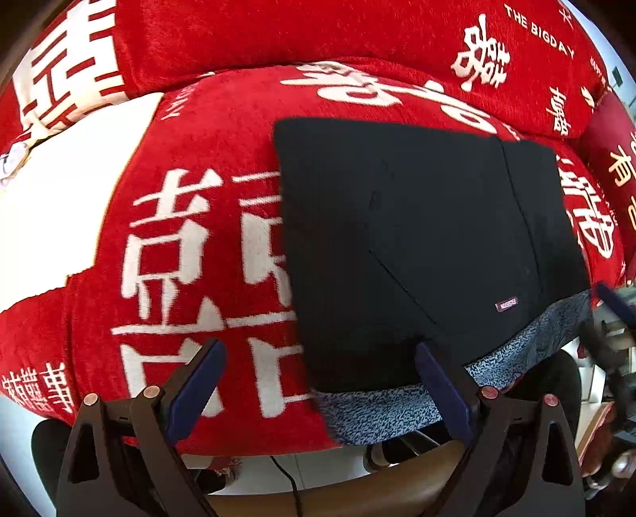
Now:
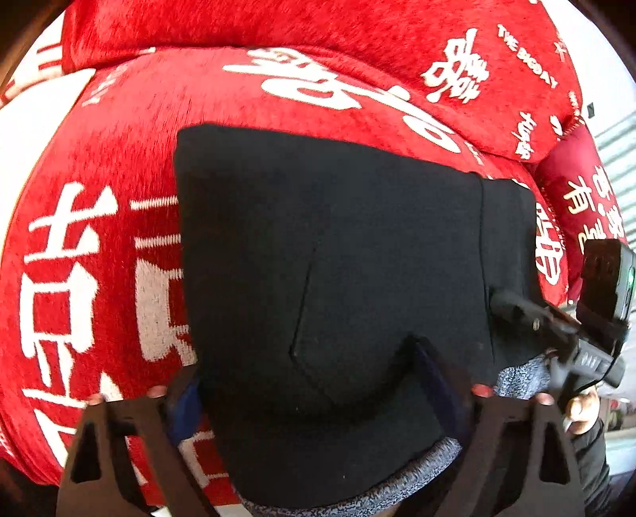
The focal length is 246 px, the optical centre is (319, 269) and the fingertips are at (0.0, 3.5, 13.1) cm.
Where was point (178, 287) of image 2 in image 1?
[277, 229]
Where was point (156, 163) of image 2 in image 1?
[249, 152]
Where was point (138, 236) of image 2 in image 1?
[242, 198]
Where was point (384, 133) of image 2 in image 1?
[426, 121]
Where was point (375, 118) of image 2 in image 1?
[416, 110]
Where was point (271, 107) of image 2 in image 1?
[330, 110]
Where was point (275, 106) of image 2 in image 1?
[333, 108]
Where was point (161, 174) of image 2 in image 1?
[255, 158]
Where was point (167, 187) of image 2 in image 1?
[260, 166]
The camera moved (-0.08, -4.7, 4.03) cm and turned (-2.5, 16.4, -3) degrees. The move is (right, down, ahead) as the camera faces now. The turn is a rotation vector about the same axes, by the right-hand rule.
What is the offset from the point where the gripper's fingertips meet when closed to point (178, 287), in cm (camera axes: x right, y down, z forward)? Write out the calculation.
Match in image 1: (277, 229)
Lens distortion: significant, but it mostly cancels in the depth
Corrected for the turn = (277, 229) rotated by (2.5, -16.4, 3) degrees = (201, 209)
Shift in y = 209 - 287 = -78 px
Pixels from centre = 209 - 269 = -60 px
Depth = (focal length * move down - pixels from centre * move ahead) / shift = (246 * (-4.7) - (-60) * 4.03) / (-78) = (-1156.2 - (-241.8)) / (-78) = -914.4 / (-78) = 11.7 cm
Right of the camera ≈ -7.5 cm
Down from the camera ≈ 1.0 cm
From the fingertips = (right, down, depth) - fingertips = (-7.5, 1.0, 11.7) - (0.0, 3.5, 13.1) = (-7.5, -2.5, -1.4) cm
Between the fingers? no
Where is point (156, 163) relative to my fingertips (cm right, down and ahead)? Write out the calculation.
Match in image 1: (249, 152)
Lens distortion: too large to triangulate
Depth by eye ≈ 12.8 cm
Right of the camera ≈ -10.9 cm
Down from the camera ≈ -7.1 cm
From the fingertips = (right, down, depth) - fingertips = (-10.9, -7.1, 12.8) - (0.0, 3.5, 13.1) = (-10.9, -10.6, -0.3) cm
Between the fingers? no
